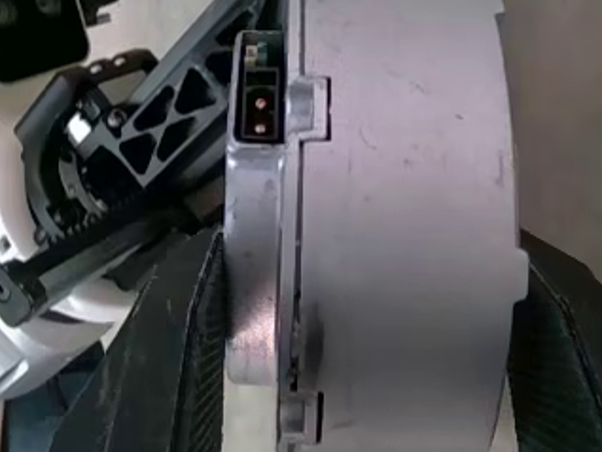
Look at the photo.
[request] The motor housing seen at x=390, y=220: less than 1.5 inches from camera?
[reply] no
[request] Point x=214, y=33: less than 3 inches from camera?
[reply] no
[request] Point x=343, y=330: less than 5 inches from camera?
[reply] yes
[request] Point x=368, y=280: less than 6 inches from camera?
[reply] yes
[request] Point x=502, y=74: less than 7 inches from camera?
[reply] yes
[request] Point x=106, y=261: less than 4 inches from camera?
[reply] no
